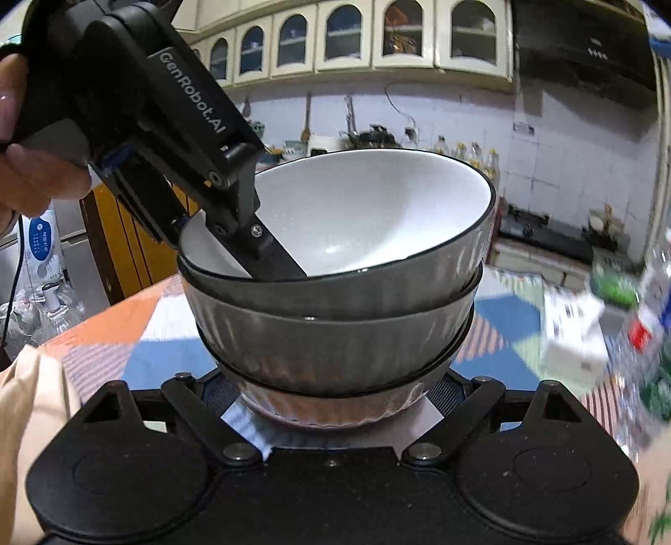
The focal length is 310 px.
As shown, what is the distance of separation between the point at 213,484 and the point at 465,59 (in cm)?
160.4

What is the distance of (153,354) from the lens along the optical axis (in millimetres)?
346

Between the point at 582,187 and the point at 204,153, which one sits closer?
the point at 204,153

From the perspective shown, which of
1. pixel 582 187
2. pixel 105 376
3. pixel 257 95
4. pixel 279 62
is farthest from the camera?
pixel 257 95

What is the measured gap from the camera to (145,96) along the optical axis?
3.03 inches

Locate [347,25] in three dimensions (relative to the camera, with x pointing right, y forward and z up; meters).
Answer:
(0.093, 1.242, 1.451)

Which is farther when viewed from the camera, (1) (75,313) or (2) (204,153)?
(1) (75,313)

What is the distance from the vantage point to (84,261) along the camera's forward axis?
1.073m

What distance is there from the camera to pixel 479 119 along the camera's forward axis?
135.4 centimetres

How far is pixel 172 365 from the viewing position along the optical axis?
33.0 cm

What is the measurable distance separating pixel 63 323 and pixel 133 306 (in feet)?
3.314

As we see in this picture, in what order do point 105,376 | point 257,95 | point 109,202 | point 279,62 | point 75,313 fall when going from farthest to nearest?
point 257,95, point 279,62, point 75,313, point 109,202, point 105,376

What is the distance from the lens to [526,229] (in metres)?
1.159

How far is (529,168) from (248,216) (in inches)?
67.88

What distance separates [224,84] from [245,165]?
2.309 meters

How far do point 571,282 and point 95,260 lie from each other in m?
1.646

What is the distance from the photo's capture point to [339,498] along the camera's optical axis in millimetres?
46

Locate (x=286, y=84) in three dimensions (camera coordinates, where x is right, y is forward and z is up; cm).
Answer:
(-29.9, 177.1, 140.4)

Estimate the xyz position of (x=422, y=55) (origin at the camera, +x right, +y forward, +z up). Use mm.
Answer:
(438, 1125, 1118)

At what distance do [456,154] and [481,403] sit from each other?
1.737 metres

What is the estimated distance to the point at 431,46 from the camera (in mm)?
1082

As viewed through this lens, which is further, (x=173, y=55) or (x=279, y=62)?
(x=279, y=62)

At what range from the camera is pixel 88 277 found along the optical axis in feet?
3.635
